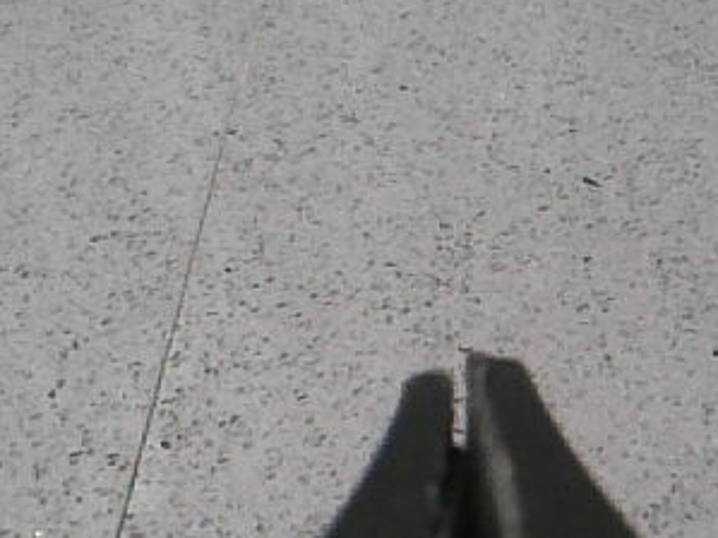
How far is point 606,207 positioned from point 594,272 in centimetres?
2.7

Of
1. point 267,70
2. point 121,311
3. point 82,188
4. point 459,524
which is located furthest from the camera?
point 267,70

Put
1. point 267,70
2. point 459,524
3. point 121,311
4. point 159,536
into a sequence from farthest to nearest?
point 267,70
point 121,311
point 159,536
point 459,524

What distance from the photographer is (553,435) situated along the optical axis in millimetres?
99

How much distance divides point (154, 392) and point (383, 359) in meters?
0.06

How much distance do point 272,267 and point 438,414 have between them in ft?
0.85

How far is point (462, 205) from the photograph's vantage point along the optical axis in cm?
37.3

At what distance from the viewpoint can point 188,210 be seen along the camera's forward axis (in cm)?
38.1

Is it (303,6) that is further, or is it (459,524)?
(303,6)

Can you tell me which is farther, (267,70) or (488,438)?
(267,70)

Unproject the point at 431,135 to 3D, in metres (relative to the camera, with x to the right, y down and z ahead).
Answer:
(0.024, -0.045, 0.396)

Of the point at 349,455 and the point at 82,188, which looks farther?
the point at 82,188

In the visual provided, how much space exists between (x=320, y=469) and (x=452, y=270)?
0.07m

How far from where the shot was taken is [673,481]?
304 millimetres

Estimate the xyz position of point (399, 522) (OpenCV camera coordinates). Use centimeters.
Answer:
(0.3, 1.8, 8.7)

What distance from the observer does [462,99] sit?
407 mm

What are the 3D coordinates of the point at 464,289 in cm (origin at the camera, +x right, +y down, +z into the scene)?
(3.1, 0.6, 35.1)

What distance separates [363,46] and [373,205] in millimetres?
82

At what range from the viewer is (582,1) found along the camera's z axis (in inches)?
17.31

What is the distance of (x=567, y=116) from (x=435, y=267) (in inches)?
3.20

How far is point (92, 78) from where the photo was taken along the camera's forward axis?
42.9cm

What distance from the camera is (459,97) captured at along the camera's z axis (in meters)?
0.41

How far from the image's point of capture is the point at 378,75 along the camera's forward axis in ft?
1.37
